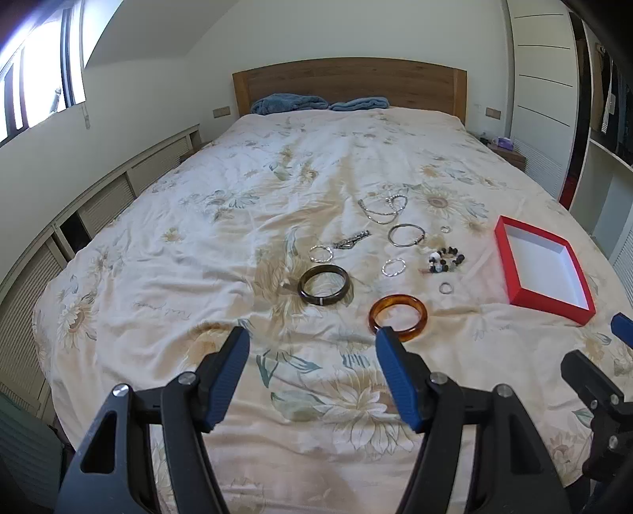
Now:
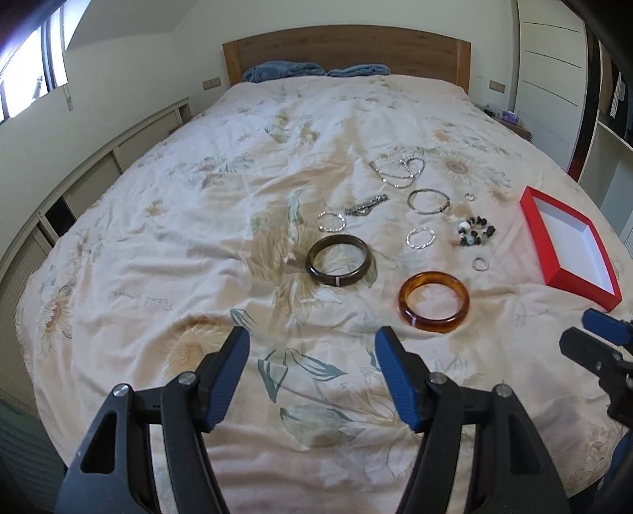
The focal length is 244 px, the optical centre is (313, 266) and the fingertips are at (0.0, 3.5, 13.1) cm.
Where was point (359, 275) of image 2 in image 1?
[339, 296]
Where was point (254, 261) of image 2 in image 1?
[257, 284]
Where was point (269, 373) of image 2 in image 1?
[264, 365]
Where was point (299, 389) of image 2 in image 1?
[286, 377]
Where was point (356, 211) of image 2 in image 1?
[342, 245]
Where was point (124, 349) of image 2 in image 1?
[146, 348]
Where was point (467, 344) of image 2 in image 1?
[423, 351]
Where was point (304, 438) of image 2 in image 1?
[287, 413]
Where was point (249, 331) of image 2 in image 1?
[250, 335]
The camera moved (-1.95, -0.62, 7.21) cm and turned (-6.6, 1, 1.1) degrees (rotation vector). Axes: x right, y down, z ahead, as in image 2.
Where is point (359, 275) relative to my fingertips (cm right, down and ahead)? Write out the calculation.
Match in image 1: (339, 296)
Lens distortion: small
With the camera's turn undone = (339, 296) rotated by (6.6, -1, -1.1) degrees = (335, 267)
Disparity in x = 335 - 359 = -24 px
Pixels from centre = 335 - 313 = 22 px
Depth = (focal length * move right - pixels from centre * move ahead) / disparity = (244 * (-1.95) - 22 * 7.21) / (-24) = (-475.8 - 158.62) / (-24) = -634.42 / (-24) = 26.4 cm
Right of the camera = (x - centre x) * depth / focal length = (359 - 313) * 26.4 / 244 = 5.0 cm
Down from the camera = (y - centre y) * depth / focal length = (275 - 266) * 26.4 / 244 = 1.0 cm
From the fingertips = (right, down, depth) - fingertips = (5.0, 1.0, 26.4) - (0.0, 3.5, 13.1) = (5.0, -2.5, 13.3) cm
Is that point where the fingertips would close? no
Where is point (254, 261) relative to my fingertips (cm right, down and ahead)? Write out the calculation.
Match in image 1: (257, 284)
Lens distortion: small
With the camera's turn undone = (257, 284) rotated by (6.6, -1, -1.1) degrees = (253, 257)
Disparity in y = 257 - 261 = -4 px, too small to triangulate
Depth by eye ≈ 26.3 cm
Right of the camera = (x - centre x) * depth / focal length = (254 - 313) * 26.3 / 244 = -6.4 cm
Down from the camera = (y - centre y) * depth / focal length = (261 - 266) * 26.3 / 244 = -0.5 cm
From the fingertips = (right, down, depth) - fingertips = (-6.4, -0.5, 26.3) - (0.0, 3.5, 13.1) = (-6.4, -4.0, 13.2) cm
Is that point where the fingertips would close? no
